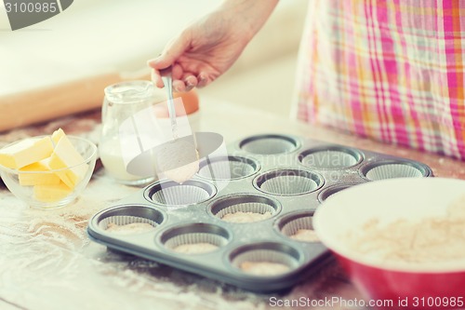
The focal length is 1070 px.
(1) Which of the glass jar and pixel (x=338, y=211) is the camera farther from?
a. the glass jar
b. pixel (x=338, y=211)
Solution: a
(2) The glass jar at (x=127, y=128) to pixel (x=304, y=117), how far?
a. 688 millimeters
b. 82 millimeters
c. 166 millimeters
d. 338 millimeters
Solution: d
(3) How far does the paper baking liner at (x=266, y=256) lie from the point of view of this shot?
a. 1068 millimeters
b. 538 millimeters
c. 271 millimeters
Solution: a
